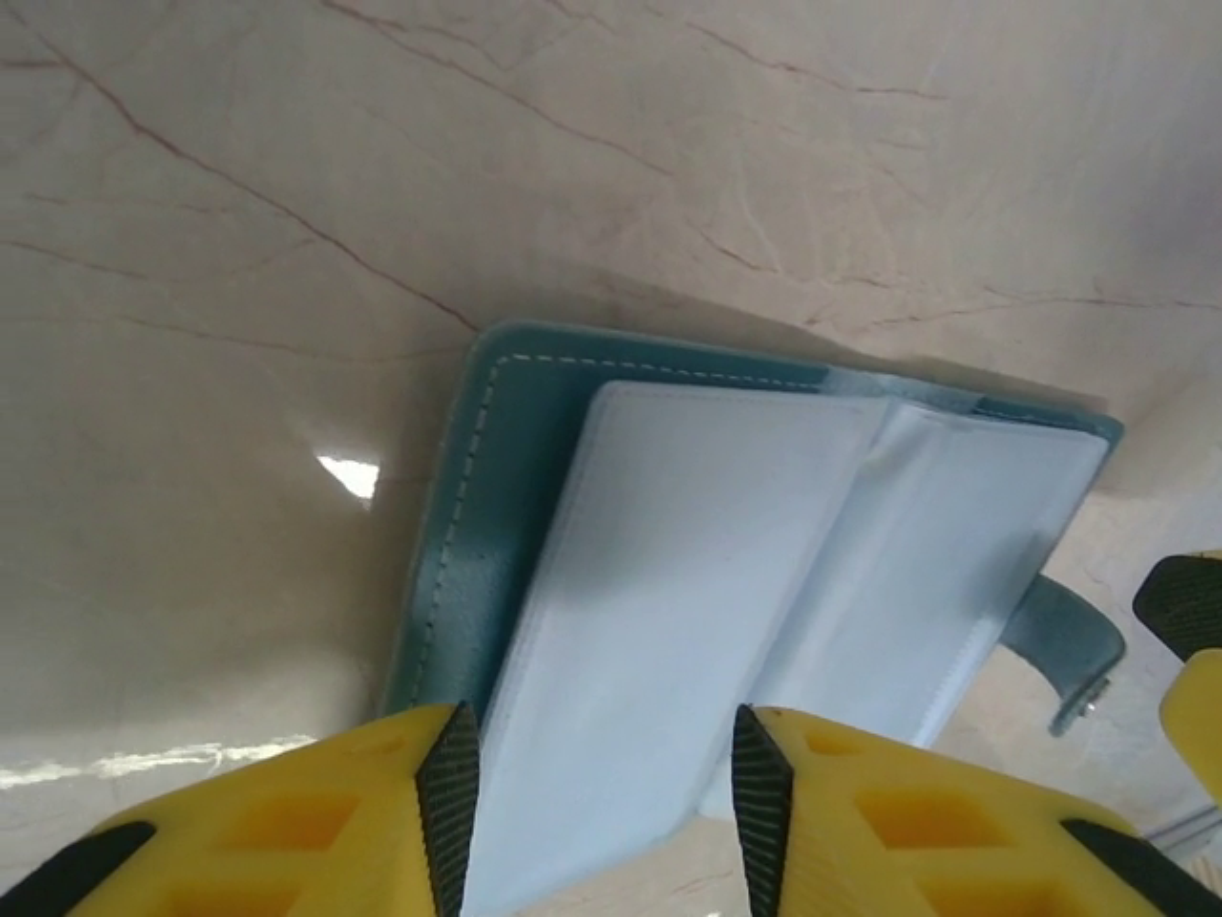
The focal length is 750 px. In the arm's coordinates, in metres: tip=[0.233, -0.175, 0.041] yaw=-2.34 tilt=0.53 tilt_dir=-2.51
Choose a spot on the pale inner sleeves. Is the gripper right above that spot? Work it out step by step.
Pale inner sleeves: pixel (650, 612)
Where the gripper would land: (557, 675)
Offset right in the picture ≈ 0.016 m
Offset up in the picture ≈ 0.004 m
Picture right, in the arm's axes = (cos(yaw), sin(yaw)) = (cos(-2.34), sin(-2.34)) = (-0.696, -0.718)
Picture up, in the arm's axes = (-sin(yaw), cos(yaw)) = (0.718, -0.696)
Move = offset right × picture right + offset up × picture up = 0.016 × (-0.696, -0.718) + 0.004 × (0.718, -0.696) = (-0.008, -0.014) m
New position = tip + move = (0.233, -0.175) + (-0.008, -0.014) = (0.225, -0.189) m
Distance to move = √((-0.008)² + (-0.014)²) = 0.016 m
Lined up (within 0.02 m)? 0.016 < 0.02, so yes
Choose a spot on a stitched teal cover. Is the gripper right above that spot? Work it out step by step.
Stitched teal cover: pixel (459, 535)
Where the gripper would land: (557, 675)
Offset right in the picture ≈ -0.010 m
Offset up in the picture ≈ 0.026 m
Picture right, in the arm's axes = (cos(yaw), sin(yaw)) = (cos(-2.34), sin(-2.34)) = (-0.696, -0.718)
Picture up, in the arm's axes = (-sin(yaw), cos(yaw)) = (0.718, -0.696)
Move = offset right × picture right + offset up × picture up = -0.010 × (-0.696, -0.718) + 0.026 × (0.718, -0.696) = (0.026, -0.011) m
New position = tip + move = (0.233, -0.175) + (0.026, -0.011) = (0.259, -0.186) m
Distance to move = √(0.026² + (-0.011)²) = 0.028 m
Lined up (within 0.02 m)? 0.028 ≥ 0.02, so no
